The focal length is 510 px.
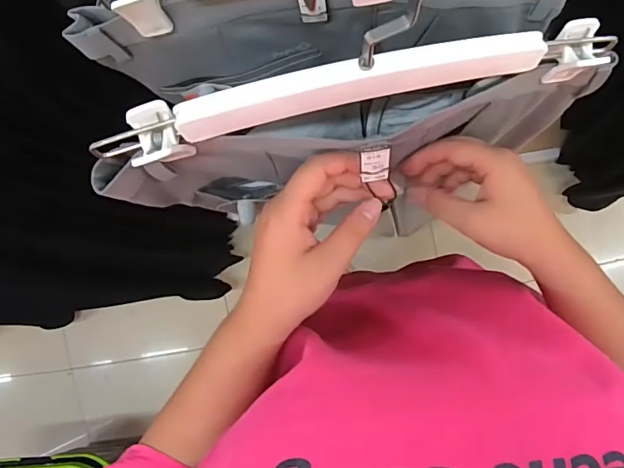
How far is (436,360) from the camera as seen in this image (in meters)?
0.27

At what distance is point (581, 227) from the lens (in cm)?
132.9

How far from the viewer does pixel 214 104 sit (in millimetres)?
245

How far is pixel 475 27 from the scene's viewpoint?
336mm

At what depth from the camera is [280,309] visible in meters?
0.32

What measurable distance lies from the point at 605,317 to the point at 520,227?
0.09m

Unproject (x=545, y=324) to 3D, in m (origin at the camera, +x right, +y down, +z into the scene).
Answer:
(0.145, 0.057, 0.293)

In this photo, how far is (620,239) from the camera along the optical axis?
1314 millimetres

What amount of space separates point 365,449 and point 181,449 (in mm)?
176

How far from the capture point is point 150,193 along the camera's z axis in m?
0.34

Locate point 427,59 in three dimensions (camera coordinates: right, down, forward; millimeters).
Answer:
(55, -87, 239)

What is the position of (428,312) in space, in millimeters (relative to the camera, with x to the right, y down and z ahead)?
(78, 54, 337)

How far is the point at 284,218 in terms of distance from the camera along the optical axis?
0.31 meters

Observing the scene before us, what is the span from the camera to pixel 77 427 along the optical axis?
153.9cm
